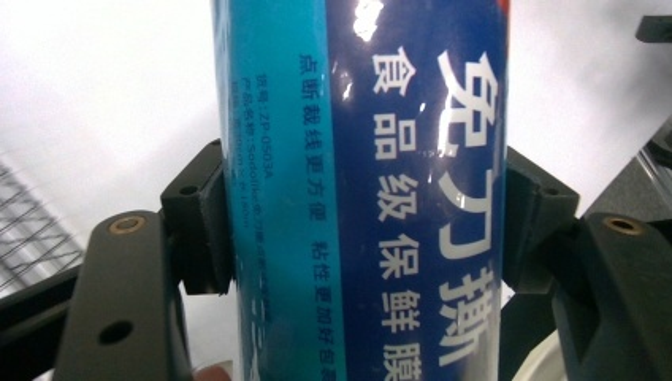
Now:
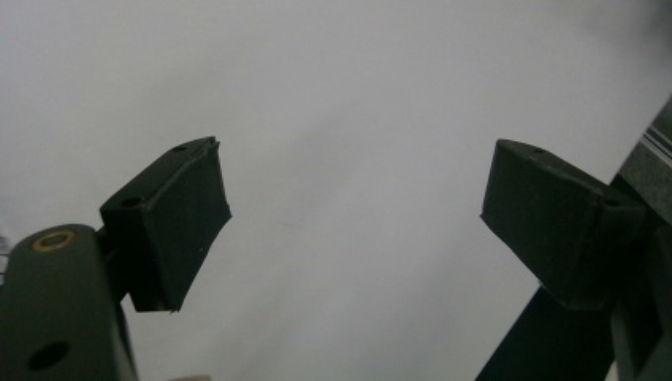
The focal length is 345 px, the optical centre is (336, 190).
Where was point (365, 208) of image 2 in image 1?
hidden
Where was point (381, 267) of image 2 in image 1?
hidden
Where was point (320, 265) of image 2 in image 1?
hidden
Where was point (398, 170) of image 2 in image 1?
hidden
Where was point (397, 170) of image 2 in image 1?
hidden
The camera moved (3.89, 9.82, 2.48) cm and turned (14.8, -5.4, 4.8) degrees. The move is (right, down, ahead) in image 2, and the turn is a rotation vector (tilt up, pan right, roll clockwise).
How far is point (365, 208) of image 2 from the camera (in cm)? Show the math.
Same point in image 1: hidden, so can't triangulate
Depth ~ 21.7 cm
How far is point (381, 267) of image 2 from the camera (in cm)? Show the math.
Same point in image 1: hidden, so can't triangulate
Depth ~ 20.7 cm
